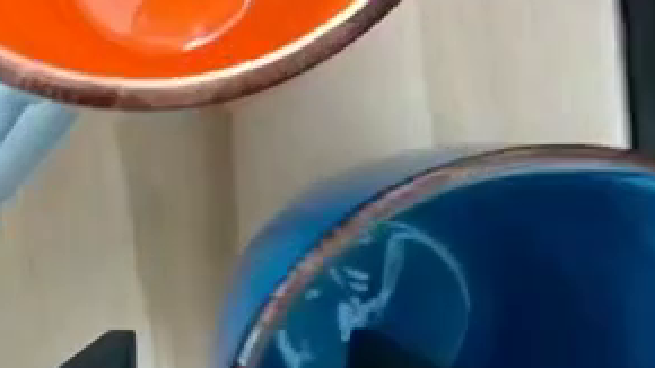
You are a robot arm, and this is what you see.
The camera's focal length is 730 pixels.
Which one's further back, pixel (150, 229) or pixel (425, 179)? Pixel (150, 229) is farther.
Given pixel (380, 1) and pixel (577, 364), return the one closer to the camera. It looks like pixel (380, 1) is nearer.
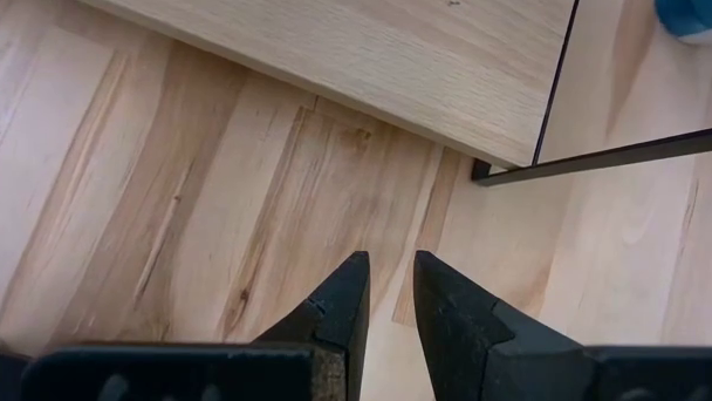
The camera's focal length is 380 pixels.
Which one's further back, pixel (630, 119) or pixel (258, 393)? Pixel (630, 119) is farther.
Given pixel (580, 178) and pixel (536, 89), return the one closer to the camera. It looks like pixel (536, 89) is nearer.
